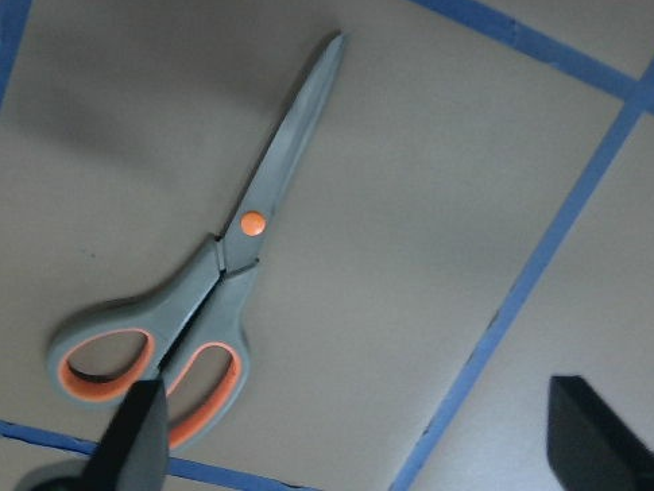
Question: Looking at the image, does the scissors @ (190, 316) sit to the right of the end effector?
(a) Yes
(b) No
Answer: b

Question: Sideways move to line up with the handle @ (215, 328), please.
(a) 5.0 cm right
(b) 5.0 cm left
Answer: b

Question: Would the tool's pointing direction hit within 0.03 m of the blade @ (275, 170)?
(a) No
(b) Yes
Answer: a

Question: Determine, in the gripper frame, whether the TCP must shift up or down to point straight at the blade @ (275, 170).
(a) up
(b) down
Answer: a

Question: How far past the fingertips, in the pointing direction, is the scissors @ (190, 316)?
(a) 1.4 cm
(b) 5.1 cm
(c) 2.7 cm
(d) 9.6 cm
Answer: d

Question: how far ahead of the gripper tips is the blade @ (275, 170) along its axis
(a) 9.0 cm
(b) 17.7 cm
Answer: a

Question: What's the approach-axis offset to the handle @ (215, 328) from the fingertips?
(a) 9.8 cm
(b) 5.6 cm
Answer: a

